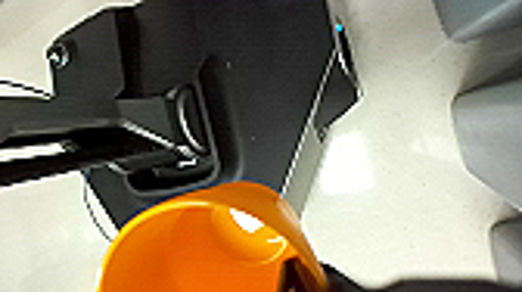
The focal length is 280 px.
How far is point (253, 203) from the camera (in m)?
0.136
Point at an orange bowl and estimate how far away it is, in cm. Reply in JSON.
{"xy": [209, 243], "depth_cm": 18.0}
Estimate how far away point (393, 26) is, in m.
0.661
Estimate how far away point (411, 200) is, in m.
0.693
